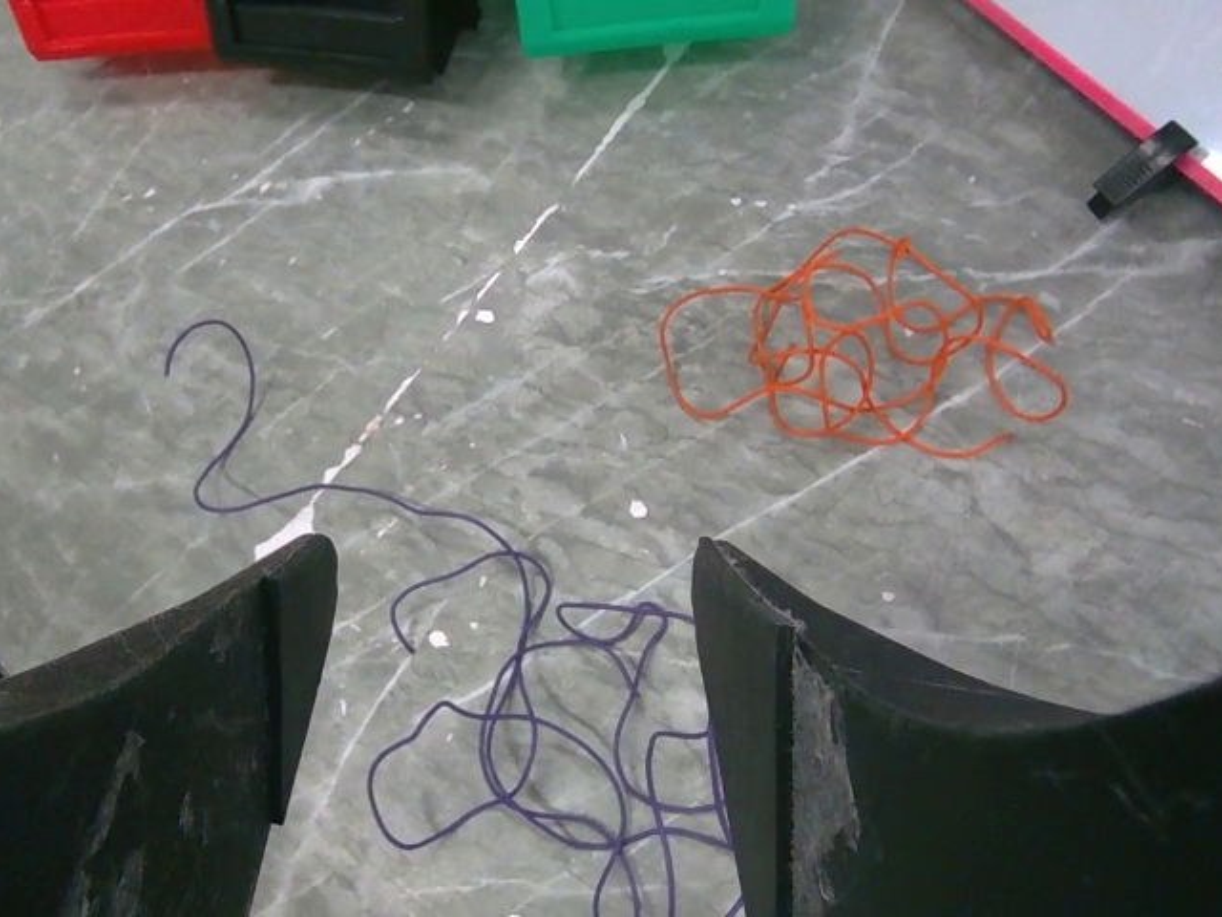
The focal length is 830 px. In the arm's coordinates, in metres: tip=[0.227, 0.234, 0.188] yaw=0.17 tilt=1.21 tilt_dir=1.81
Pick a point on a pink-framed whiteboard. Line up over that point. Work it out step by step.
Pink-framed whiteboard: at (1217, 65)
Spot straight below the gripper: (618, 657)
Offset right in the image: about 0.228 m
Offset up in the image: about 0.200 m
Image right, in the arm's axes = (cos(yaw), sin(yaw)) = (cos(0.17), sin(0.17)) = (0.986, 0.169)
Image up, in the arm's axes = (-sin(yaw), cos(yaw)) = (-0.169, 0.986)
Move = offset right * image right + offset up * image up = 0.228 * (0.986, 0.169) + 0.200 * (-0.169, 0.986) = (0.191, 0.236) m
Goal = tip + move = (0.227, 0.234) + (0.191, 0.236) = (0.418, 0.470) m
Length of the move = sqrt(0.191^2 + 0.236^2) = 0.304 m
Already lined up (within 0.02 m)? 0.304 >= 0.02, so no
